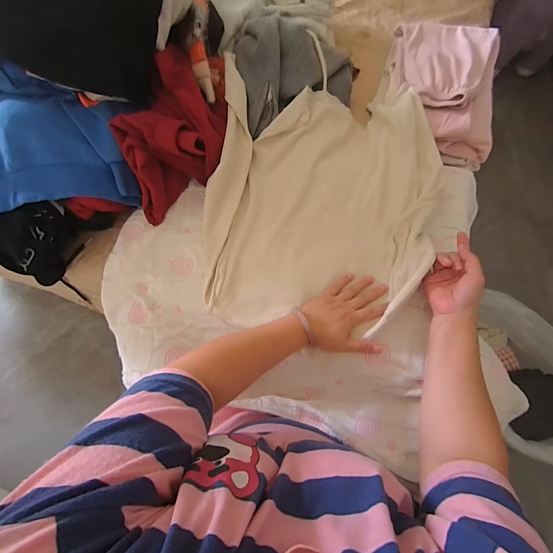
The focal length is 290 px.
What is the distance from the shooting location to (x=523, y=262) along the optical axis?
1001 mm

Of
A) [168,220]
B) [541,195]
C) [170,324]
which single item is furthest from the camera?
[541,195]

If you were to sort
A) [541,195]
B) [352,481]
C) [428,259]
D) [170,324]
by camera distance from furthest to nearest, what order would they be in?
1. [541,195]
2. [170,324]
3. [428,259]
4. [352,481]

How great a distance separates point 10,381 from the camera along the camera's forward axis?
35.03 inches

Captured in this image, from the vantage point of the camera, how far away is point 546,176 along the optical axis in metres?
1.069

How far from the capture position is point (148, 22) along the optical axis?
454mm

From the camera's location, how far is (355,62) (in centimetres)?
74.9

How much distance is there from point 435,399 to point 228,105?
0.619 meters

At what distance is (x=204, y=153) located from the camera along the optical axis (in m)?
0.525

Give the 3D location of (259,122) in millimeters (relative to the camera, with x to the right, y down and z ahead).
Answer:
(-35, -317, 595)

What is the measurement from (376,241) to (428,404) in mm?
279

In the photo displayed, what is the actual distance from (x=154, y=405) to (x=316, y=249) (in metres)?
0.371

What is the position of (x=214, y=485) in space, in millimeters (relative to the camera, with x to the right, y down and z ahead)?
(-50, 167, 232)

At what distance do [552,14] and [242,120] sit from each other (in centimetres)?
135.6

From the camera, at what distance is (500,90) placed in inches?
50.44

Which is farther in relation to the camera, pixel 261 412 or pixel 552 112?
pixel 552 112

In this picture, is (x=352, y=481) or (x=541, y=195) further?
(x=541, y=195)

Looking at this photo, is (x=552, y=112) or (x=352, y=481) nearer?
(x=352, y=481)

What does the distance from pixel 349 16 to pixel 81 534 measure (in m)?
1.156

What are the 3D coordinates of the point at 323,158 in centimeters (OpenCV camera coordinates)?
(9.5, -24.1, 59.3)

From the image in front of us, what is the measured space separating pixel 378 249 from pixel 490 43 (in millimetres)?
528

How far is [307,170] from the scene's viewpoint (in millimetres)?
591

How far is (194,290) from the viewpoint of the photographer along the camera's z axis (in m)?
0.529
